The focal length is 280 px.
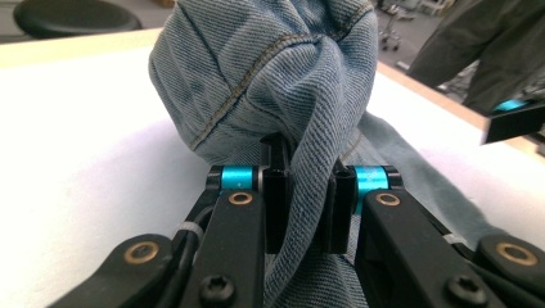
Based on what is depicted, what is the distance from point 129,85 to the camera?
237mm

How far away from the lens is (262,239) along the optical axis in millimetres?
63

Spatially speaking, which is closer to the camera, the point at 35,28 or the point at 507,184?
the point at 507,184

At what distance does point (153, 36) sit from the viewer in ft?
1.042

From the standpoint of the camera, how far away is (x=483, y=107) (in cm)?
104.6

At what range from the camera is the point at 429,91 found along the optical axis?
434mm

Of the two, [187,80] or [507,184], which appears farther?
[507,184]

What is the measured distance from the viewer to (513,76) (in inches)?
37.28

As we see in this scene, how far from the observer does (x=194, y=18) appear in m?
0.095

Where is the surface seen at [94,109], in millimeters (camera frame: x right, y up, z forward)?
(-132, 33, 205)

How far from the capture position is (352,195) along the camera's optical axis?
0.087 m

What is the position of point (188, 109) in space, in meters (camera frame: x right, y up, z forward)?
(-0.039, 0.020, 0.128)

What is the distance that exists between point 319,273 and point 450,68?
119.6cm

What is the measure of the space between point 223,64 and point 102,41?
0.829 feet

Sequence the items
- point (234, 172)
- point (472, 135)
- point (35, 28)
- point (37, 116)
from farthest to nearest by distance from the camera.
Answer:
point (35, 28)
point (472, 135)
point (37, 116)
point (234, 172)

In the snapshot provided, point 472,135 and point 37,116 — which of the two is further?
point 472,135

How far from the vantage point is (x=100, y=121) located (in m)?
0.198

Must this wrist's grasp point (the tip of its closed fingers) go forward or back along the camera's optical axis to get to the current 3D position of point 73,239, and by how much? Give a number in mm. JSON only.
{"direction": "forward", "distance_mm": 23}

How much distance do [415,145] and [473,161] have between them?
2.87 inches

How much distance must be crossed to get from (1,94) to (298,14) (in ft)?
0.721

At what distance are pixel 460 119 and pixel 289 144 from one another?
374mm

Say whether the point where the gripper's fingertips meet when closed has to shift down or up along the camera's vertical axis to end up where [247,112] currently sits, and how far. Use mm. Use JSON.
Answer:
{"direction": "up", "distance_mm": 22}

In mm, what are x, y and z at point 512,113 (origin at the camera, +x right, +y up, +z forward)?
(156, 26, 180)

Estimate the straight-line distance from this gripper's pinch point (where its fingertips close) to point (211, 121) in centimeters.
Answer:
4.1

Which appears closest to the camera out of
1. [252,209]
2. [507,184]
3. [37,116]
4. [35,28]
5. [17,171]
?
[252,209]

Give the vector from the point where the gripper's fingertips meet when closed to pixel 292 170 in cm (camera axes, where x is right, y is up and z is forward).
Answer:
(-0.3, 0.2, -2.5)

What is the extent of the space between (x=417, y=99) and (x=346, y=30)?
0.342 meters
